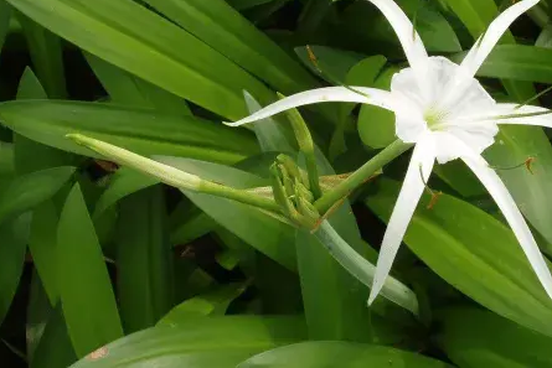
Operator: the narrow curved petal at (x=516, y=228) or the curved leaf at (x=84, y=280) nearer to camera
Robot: narrow curved petal
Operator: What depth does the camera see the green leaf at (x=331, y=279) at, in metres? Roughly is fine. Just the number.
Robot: 0.63
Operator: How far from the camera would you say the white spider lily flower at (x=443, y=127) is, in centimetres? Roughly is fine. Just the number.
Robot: 48
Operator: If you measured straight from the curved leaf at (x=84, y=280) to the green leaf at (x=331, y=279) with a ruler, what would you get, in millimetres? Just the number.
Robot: 148
